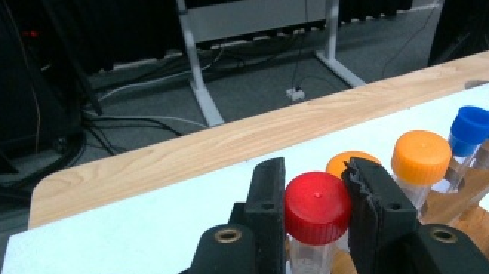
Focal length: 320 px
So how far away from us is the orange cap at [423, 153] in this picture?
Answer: Around 5 inches.
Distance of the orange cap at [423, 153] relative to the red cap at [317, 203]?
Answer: Around 2 inches.
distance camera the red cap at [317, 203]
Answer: Around 4 inches.
